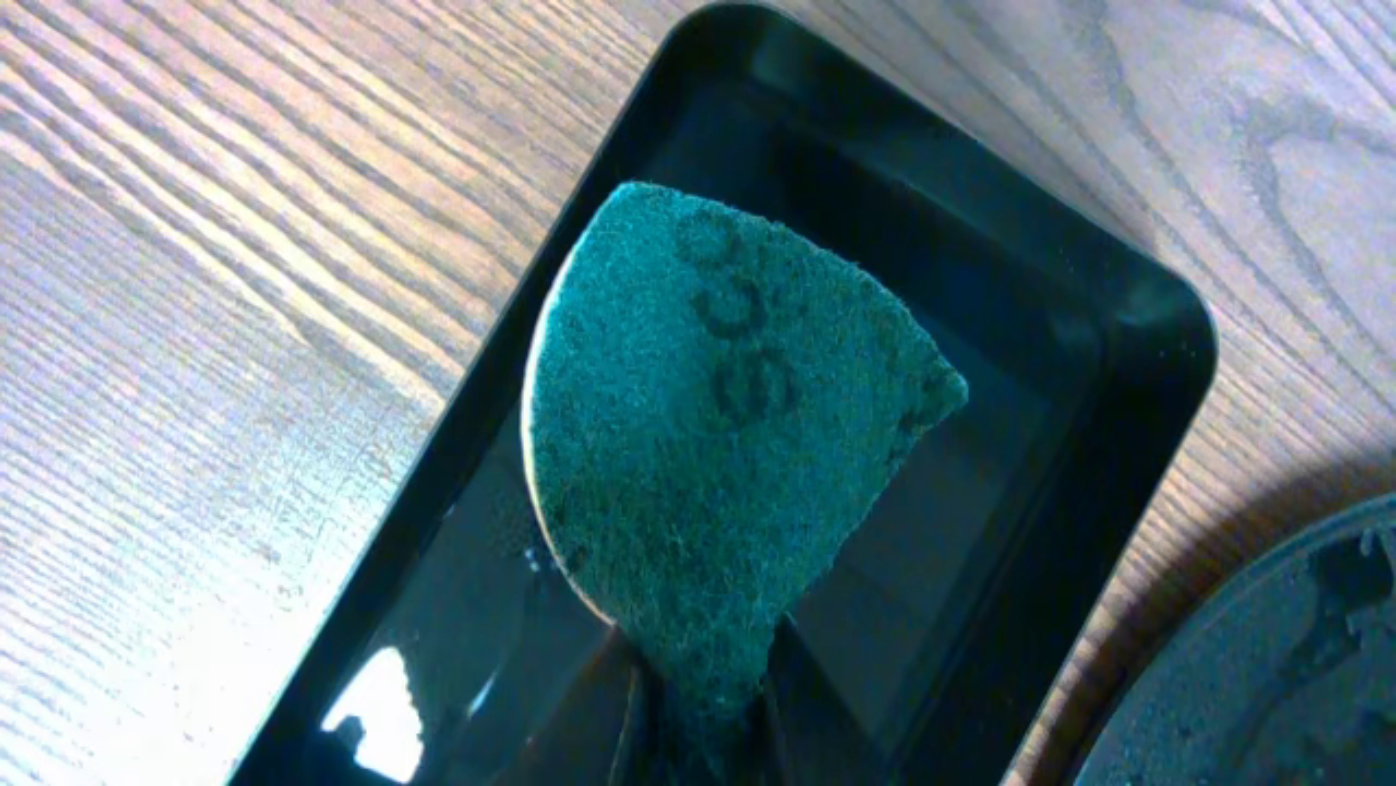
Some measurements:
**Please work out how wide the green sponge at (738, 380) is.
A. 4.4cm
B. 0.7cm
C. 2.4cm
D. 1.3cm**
A

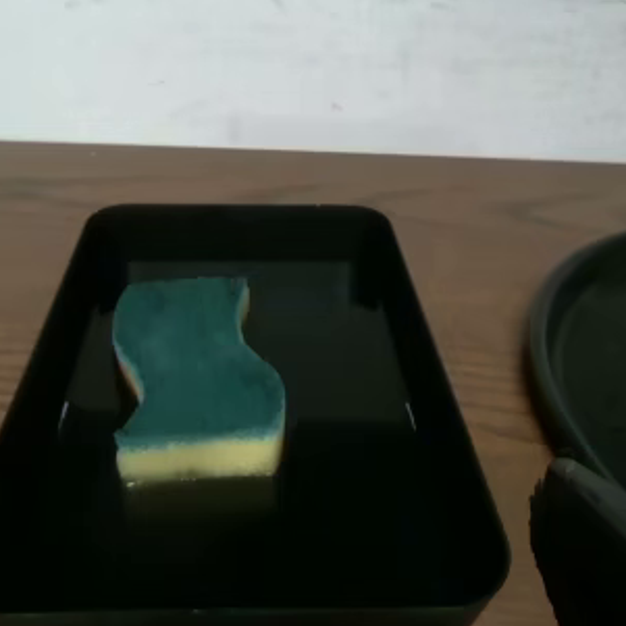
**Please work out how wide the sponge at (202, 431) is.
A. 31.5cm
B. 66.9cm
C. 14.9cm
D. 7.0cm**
D

